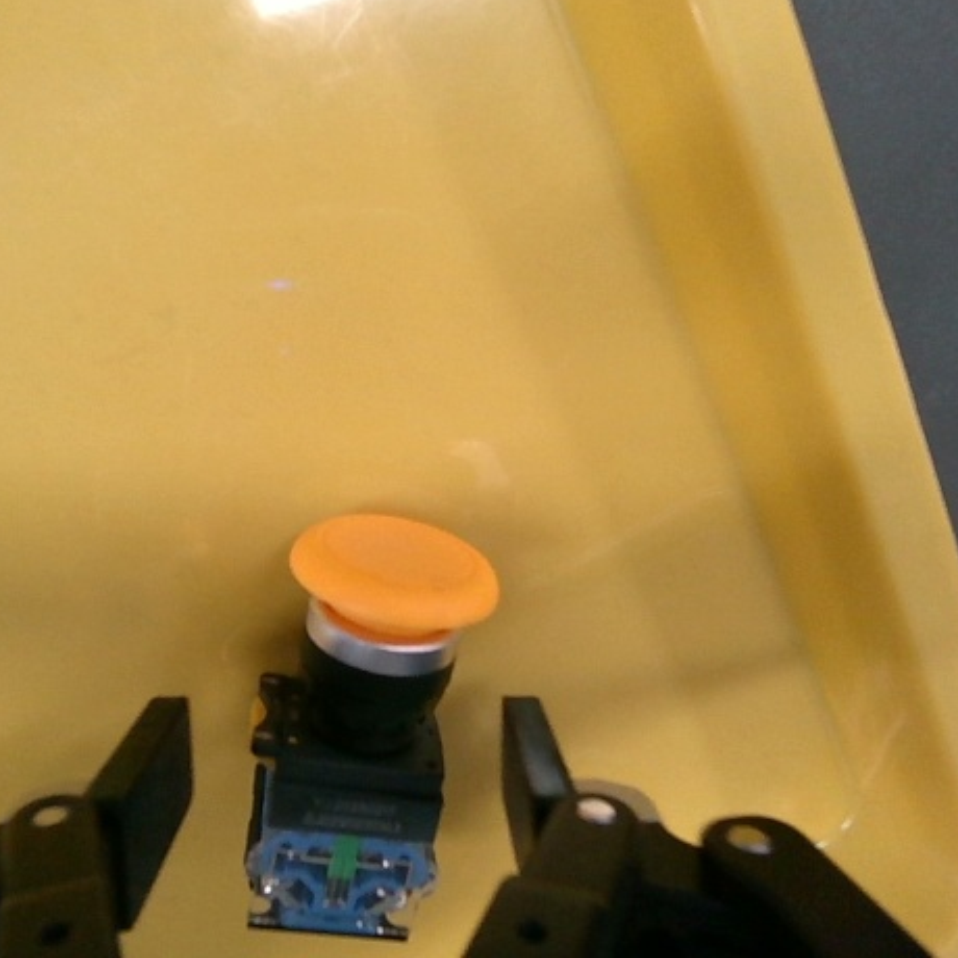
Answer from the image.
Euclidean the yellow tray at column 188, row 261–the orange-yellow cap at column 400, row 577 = 7.1 cm
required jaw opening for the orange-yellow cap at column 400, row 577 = 3.7 cm
